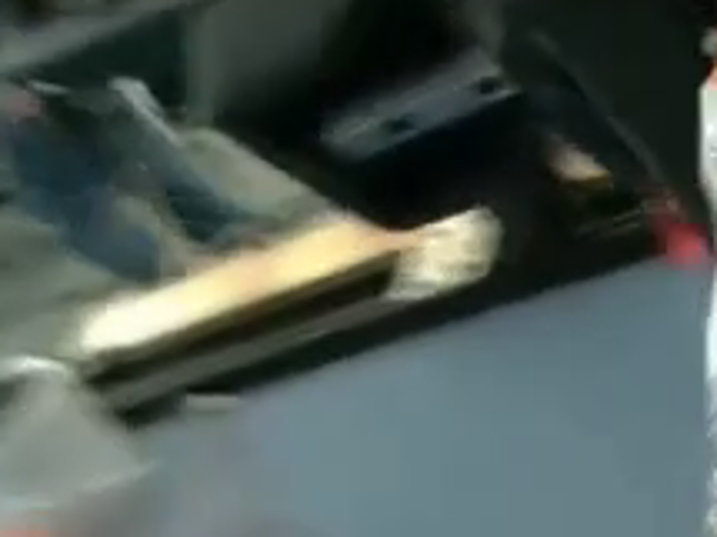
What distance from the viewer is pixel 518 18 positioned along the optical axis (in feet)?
0.57

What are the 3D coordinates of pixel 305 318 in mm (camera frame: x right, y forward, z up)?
(-29, 674, -31)

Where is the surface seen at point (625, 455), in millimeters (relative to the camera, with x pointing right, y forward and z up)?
(111, 443, -78)

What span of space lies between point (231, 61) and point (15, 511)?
485 millimetres

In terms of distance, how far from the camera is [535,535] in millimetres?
432

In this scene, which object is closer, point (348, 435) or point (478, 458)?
point (478, 458)

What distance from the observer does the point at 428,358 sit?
590 mm

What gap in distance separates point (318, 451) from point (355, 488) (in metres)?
0.05

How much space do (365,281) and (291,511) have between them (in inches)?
7.05

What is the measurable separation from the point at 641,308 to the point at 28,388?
0.34 metres

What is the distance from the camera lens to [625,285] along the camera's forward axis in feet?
1.80

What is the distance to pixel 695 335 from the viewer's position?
48.4cm

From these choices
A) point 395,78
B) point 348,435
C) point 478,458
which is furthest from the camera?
point 348,435

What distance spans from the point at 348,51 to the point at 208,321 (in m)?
0.57

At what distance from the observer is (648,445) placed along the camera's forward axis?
44.1 cm

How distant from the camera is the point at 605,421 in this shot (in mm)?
468

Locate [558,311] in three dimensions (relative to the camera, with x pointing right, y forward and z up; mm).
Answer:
(104, 560, -22)

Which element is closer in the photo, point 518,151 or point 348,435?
point 518,151

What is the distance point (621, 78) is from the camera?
0.556 feet

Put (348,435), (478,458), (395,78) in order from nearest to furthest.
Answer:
(395,78)
(478,458)
(348,435)

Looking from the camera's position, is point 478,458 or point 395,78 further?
point 478,458

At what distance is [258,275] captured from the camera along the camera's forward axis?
2.516ft

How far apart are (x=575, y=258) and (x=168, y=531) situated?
0.26 metres
